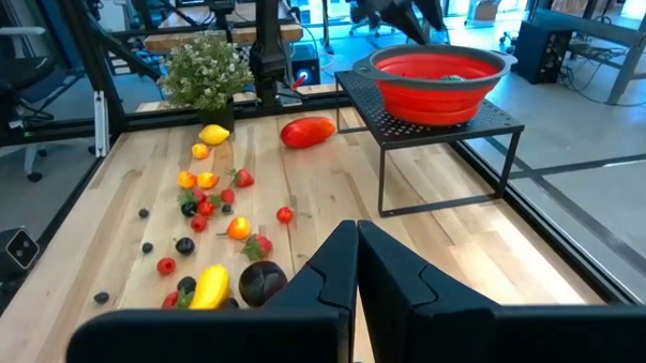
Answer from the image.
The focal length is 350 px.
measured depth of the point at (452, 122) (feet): 1.6
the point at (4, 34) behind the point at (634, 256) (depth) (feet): 3.6
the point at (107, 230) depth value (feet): 1.8
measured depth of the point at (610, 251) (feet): 5.0
